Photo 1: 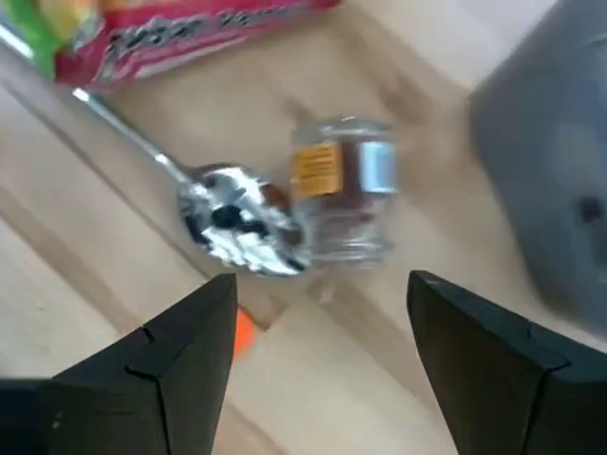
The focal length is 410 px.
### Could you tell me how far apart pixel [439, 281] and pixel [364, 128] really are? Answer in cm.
A straight line from pixel [439, 281] to pixel [364, 128] would be 7.7 cm long.

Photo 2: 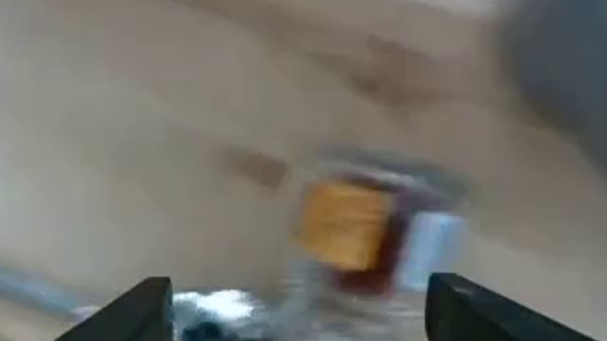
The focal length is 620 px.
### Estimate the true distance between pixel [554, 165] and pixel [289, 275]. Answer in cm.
Pixel [289, 275] lies at a distance from pixel [554, 165] of about 8.2 cm.

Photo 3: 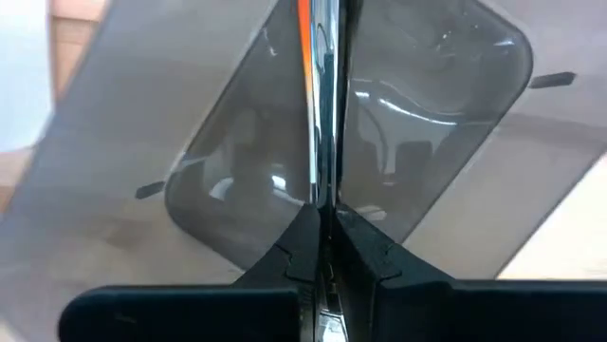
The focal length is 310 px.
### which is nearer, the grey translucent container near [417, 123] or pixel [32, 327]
Looking at the grey translucent container near [417, 123] and pixel [32, 327], the camera sits closer to the grey translucent container near [417, 123].

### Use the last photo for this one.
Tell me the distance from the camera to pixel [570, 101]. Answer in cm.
Pixel [570, 101] lies at roughly 14.6 cm from the camera.

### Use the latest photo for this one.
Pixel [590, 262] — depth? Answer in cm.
Pixel [590, 262] sits 15.7 cm from the camera.

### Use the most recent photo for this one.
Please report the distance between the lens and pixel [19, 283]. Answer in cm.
The distance from the camera to pixel [19, 283] comes out to 18.2 cm.

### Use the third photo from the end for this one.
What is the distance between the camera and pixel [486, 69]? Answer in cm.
The depth of pixel [486, 69] is 19.6 cm.

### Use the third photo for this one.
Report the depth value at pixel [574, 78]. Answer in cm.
From the look of it, pixel [574, 78] is 14.4 cm from the camera.

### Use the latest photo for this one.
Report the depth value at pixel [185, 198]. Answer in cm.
Pixel [185, 198] sits 16.7 cm from the camera.

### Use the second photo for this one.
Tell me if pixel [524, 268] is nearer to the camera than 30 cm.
yes

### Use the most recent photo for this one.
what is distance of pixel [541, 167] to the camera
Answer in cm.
Along the camera's viewing axis, pixel [541, 167] is 15.1 cm out.

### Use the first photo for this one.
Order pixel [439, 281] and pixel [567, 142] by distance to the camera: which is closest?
Pixel [439, 281] and pixel [567, 142] differ in depth, and the closer of them is pixel [439, 281].

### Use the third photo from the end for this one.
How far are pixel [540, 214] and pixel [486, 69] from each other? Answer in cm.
In the real scene, pixel [540, 214] and pixel [486, 69] are separated by 7.7 cm, point to point.

